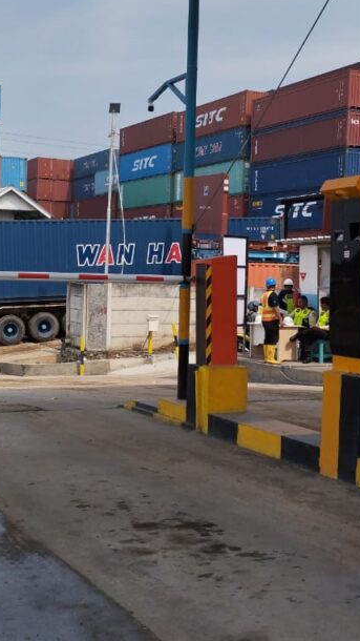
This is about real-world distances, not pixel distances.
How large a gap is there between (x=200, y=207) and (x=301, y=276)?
388 inches

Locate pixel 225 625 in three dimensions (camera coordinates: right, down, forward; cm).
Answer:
(18, 125, 347)

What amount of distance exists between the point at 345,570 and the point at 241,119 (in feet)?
106

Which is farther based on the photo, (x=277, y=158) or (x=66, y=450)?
(x=277, y=158)

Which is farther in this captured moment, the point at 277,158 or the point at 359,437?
the point at 277,158

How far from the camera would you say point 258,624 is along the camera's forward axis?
137 inches

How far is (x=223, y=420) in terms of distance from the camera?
765 cm

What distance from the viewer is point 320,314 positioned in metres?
16.8

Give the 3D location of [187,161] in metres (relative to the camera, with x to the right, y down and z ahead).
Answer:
(0.07, -1.59, 8.28)

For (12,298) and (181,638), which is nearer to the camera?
(181,638)

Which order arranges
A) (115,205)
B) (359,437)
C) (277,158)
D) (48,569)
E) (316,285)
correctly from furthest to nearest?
(115,205) → (277,158) → (316,285) → (359,437) → (48,569)

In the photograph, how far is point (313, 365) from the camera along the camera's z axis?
50.2 feet

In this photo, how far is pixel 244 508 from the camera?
5287 millimetres

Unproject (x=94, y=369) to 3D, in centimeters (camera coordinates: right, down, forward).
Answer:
(-194, 111, 1895)

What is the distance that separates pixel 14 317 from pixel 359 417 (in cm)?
1912

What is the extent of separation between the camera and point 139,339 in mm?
20623

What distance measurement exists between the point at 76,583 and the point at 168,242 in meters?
21.3

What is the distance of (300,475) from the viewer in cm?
631

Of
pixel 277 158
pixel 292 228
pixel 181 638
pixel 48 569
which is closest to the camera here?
pixel 181 638

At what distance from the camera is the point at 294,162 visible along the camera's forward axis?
31664mm

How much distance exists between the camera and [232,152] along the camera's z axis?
34.6 metres

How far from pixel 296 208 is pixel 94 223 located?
6320 mm

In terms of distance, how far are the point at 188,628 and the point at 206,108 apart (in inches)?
1427
